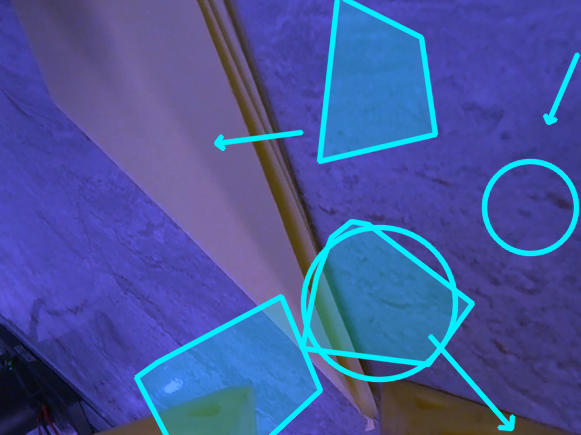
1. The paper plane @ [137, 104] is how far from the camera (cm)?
11.9 centimetres
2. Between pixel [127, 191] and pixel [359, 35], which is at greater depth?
pixel [127, 191]
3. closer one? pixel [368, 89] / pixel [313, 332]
pixel [368, 89]
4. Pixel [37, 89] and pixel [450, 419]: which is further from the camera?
pixel [37, 89]
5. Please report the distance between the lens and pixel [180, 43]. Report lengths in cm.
9.7 centimetres
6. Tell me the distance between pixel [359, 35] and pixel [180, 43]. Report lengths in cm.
4.4 centimetres
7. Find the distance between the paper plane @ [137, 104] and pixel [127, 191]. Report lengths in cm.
3.4 centimetres
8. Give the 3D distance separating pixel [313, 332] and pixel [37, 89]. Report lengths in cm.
13.1 centimetres
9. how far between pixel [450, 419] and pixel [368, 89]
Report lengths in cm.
5.4 centimetres
